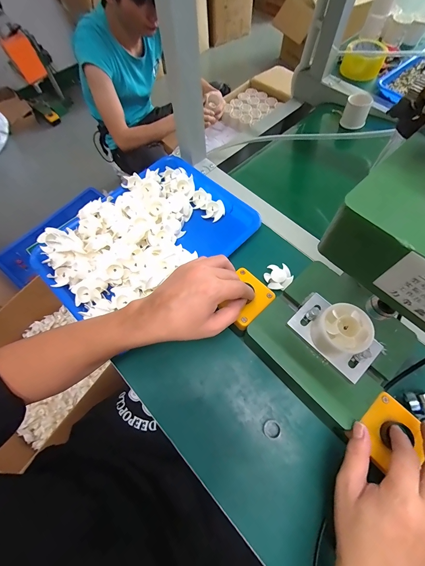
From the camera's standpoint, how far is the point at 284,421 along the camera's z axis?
1.104 feet

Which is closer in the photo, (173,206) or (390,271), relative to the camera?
(390,271)

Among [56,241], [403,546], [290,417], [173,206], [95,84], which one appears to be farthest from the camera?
[95,84]

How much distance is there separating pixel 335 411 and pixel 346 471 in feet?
0.184

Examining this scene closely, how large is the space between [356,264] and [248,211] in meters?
0.348

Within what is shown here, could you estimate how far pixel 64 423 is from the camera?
2.129ft

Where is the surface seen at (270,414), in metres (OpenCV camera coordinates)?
(0.078, 0.178, 0.341)

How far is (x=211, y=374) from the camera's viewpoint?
0.361 metres

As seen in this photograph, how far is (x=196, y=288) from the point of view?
0.271m

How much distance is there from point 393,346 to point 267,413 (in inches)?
7.16

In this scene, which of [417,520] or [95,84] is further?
[95,84]

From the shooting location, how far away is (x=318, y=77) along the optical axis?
69.4 centimetres

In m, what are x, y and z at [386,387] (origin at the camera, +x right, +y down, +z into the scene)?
(0.233, 0.140, 0.339)

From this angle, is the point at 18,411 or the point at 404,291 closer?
the point at 404,291

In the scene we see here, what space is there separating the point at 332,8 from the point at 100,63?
75.3cm

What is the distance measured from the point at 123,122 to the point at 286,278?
922 millimetres

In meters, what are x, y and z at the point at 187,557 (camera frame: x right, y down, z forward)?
(-0.040, 0.435, 0.400)

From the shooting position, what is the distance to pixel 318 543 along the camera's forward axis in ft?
0.923

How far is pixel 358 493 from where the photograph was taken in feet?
0.782

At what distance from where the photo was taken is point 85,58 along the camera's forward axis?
855 mm

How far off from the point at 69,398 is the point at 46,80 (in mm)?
2217

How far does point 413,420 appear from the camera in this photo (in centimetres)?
27.7

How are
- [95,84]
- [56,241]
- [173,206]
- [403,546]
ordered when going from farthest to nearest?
[95,84] > [173,206] > [56,241] > [403,546]
